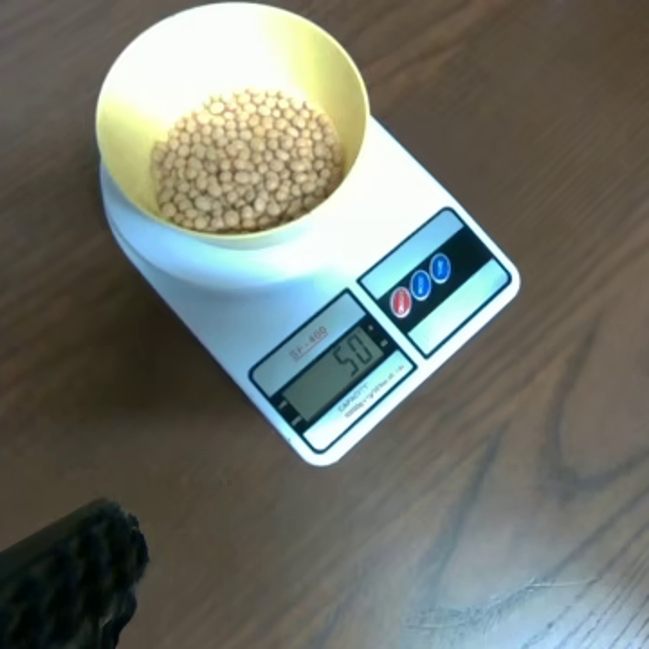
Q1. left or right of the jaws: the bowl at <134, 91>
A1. Left, I think.

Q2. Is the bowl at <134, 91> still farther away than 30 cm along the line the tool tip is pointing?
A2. no

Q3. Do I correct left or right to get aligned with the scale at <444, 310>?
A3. That's right.

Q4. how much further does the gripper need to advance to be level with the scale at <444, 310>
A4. 21.5 cm.

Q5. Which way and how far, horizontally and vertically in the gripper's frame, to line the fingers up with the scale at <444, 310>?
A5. The gripper should go 2.1 cm right and 5.9 cm down.

